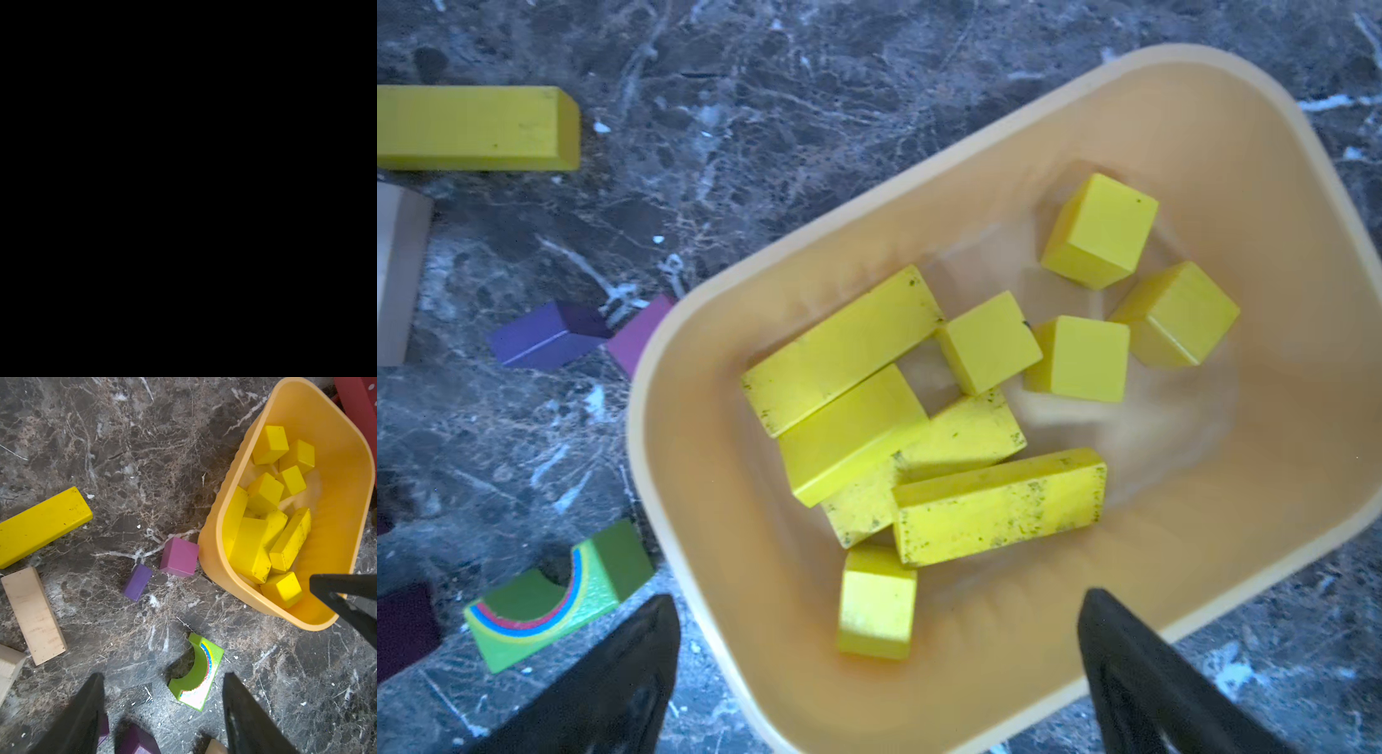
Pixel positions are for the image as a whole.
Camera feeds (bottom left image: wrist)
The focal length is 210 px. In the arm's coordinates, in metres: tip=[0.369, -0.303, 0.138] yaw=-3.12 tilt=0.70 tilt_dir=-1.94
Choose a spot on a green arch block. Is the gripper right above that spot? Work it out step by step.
Green arch block: at (197, 670)
Going straight down, the gripper lands at: (125, 639)
Offset right in the image ~ 0.072 m
Offset up in the image ~ -0.031 m
Image right, in the arm's axes = (cos(yaw), sin(yaw)) = (cos(-3.12), sin(-3.12)) = (-1.000, -0.022)
Image up, in the arm's axes = (-sin(yaw), cos(yaw)) = (0.022, -1.000)
Move = offset right * image right + offset up * image up = 0.072 * (-1.000, -0.022) + (-0.031) * (0.022, -1.000) = (-0.073, 0.029) m
Goal = tip + move = (0.369, -0.303) + (-0.073, 0.029) = (0.296, -0.274) m
Distance to move = sqrt((-0.073)**2 + 0.029**2) = 0.079 m
Lined up (within 0.02 m)? 0.079 >= 0.02, so no
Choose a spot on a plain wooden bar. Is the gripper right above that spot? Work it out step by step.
Plain wooden bar: at (33, 615)
Going straight down, the gripper lands at: (125, 639)
Offset right in the image ~ -0.079 m
Offset up in the image ~ 0.025 m
Image right, in the arm's axes = (cos(yaw), sin(yaw)) = (cos(-3.12), sin(-3.12)) = (-1.000, -0.022)
Image up, in the arm's axes = (-sin(yaw), cos(yaw)) = (0.022, -1.000)
Move = offset right * image right + offset up * image up = -0.079 * (-1.000, -0.022) + 0.025 * (0.022, -1.000) = (0.080, -0.023) m
Goal = tip + move = (0.369, -0.303) + (0.080, -0.023) = (0.449, -0.326) m
Distance to move = sqrt(0.080**2 + (-0.023)**2) = 0.083 m
Lined up (within 0.02 m)? 0.083 >= 0.02, so no
